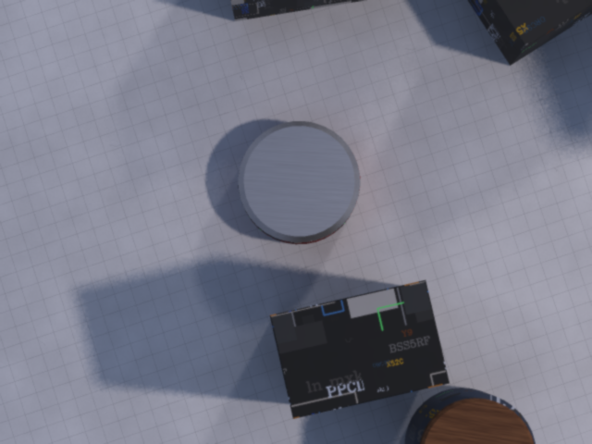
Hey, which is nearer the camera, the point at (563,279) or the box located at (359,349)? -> the box located at (359,349)
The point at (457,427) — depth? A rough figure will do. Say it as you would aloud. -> one thousand nineteen millimetres
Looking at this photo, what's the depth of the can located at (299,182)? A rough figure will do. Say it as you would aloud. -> one thousand ninety-six millimetres
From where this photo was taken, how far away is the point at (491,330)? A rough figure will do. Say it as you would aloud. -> one thousand one hundred twenty-four millimetres
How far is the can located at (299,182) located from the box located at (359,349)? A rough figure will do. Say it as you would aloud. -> one hundred seventy-nine millimetres
